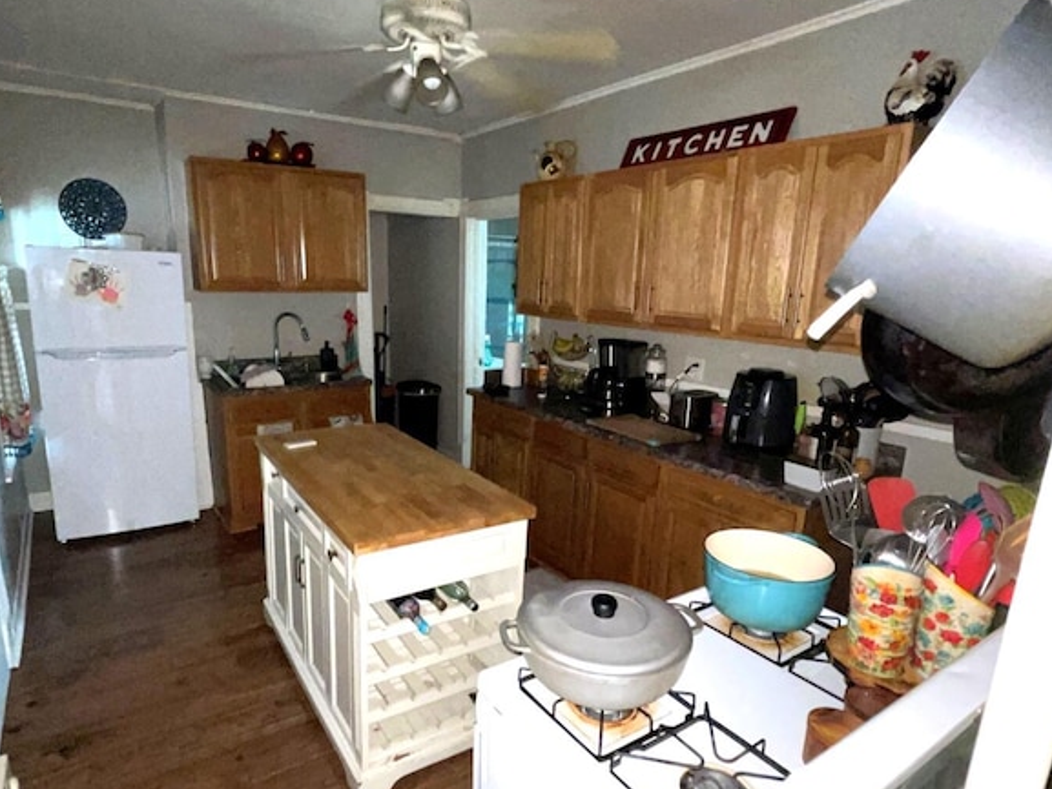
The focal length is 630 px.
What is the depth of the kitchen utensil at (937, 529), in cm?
96.8
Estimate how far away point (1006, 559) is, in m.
0.79
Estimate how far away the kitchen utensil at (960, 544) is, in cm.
86.4
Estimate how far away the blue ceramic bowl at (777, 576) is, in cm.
111.5
